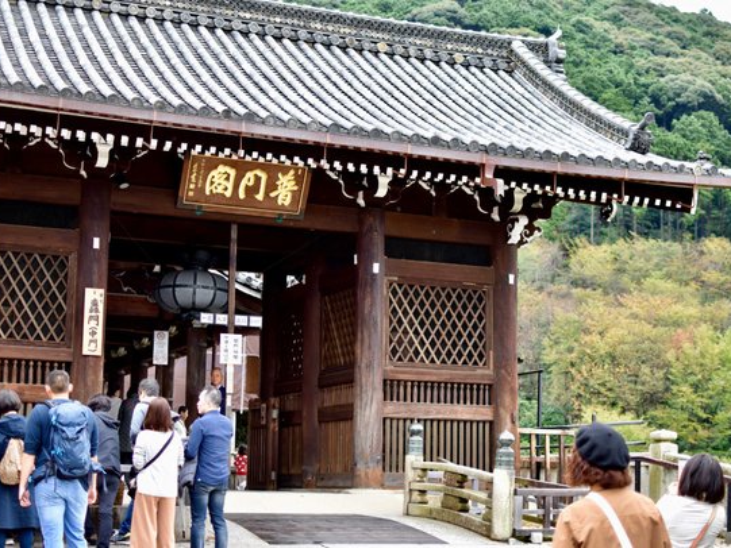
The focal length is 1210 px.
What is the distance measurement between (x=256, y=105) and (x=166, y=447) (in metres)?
7.28

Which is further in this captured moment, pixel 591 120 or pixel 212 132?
pixel 591 120

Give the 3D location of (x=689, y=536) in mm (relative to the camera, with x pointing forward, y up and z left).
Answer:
(6095, -1317, -1625)

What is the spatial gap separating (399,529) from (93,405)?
4.00 meters

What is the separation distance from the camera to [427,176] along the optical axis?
15936mm

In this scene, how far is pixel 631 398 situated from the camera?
53401 mm

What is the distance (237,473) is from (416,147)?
1422 centimetres

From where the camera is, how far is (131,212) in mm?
15971

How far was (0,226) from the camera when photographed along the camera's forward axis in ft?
49.5

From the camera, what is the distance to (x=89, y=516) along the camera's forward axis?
39.0ft

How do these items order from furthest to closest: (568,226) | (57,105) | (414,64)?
(568,226) → (414,64) → (57,105)

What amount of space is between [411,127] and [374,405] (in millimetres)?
3789

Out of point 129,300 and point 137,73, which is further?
point 129,300

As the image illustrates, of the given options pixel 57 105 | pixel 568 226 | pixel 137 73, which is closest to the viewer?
pixel 57 105

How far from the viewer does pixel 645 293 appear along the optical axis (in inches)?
2379

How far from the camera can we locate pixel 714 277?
62998 millimetres

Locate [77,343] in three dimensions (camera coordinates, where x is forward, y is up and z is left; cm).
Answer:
(1513, -87, 361)

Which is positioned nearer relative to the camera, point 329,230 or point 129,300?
point 329,230

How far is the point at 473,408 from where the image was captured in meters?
17.1

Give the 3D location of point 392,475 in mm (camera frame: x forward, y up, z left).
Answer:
(16617, -2770, -370)

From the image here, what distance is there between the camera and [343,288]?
17.7 metres

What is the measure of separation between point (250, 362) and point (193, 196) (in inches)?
359

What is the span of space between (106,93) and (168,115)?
89 cm
